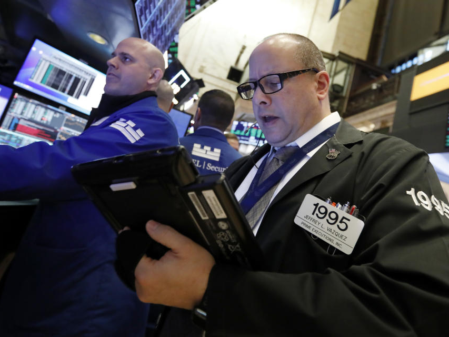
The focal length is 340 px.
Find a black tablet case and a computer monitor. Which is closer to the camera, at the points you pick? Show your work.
Black tablet case: pixel (171, 201), depth: about 44.3 cm
Computer monitor: pixel (36, 123), depth: about 132.5 cm
Depths: 44.3 < 132.5
Closer to the camera: black tablet case
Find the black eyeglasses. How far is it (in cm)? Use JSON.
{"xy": [268, 82], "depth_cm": 74.6}
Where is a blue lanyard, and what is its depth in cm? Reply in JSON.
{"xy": [281, 170], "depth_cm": 64.7}
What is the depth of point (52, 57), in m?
1.329
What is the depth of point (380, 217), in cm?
47.9
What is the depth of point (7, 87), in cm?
130.5
